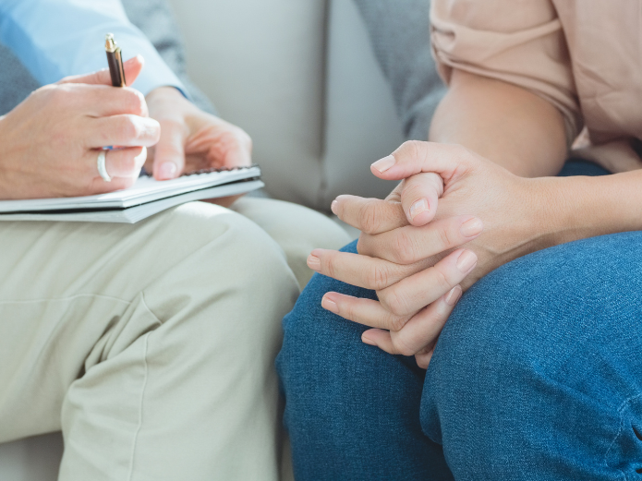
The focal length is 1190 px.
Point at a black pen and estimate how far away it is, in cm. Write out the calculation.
Location: (115, 62)
Edge pixels: (108, 33), (120, 87)
Size in pixels = √((120 − 108)² + (87 − 33)²) = 55 px
Real size ≈ 4.1 cm
Depth = focal length × real size ÷ size in pixels = 1190 × 4.1 ÷ 55 = 88.7 cm
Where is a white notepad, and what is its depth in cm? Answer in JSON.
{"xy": [96, 204], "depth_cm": 82.7}
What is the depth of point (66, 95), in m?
0.896
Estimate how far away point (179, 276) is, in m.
0.838
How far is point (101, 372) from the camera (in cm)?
83.1
